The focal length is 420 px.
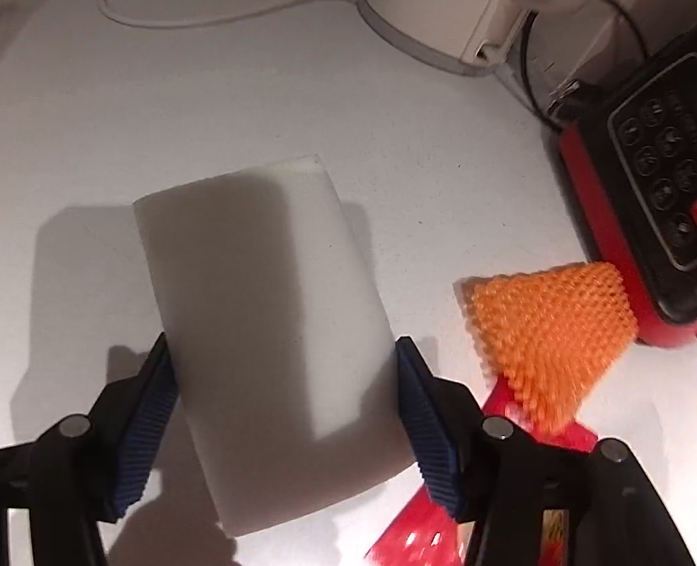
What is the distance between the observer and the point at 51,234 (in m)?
0.169

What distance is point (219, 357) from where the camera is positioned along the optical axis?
0.356 feet

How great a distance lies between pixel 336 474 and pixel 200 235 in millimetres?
79

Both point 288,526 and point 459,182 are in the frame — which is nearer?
point 288,526

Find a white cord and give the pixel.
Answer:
[195,24]

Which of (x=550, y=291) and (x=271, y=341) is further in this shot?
(x=550, y=291)

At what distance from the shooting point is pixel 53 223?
0.563 feet

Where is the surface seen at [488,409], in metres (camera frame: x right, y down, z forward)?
(0.072, 0.064, 0.199)

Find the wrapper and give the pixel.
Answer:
(422,546)

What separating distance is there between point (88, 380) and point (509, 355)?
0.197 metres

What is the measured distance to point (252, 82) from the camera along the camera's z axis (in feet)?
0.814

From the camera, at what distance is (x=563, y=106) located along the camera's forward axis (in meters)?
0.323

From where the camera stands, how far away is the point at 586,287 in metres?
0.235

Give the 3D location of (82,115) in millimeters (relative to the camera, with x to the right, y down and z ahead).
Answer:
(-157, -99, 200)

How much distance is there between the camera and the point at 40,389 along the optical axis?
0.142 meters

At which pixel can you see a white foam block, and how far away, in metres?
(270,333), 0.111 metres

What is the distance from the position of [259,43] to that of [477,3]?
0.169m

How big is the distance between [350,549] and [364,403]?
0.095 metres

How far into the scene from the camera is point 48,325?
0.154m

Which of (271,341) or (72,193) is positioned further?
(72,193)
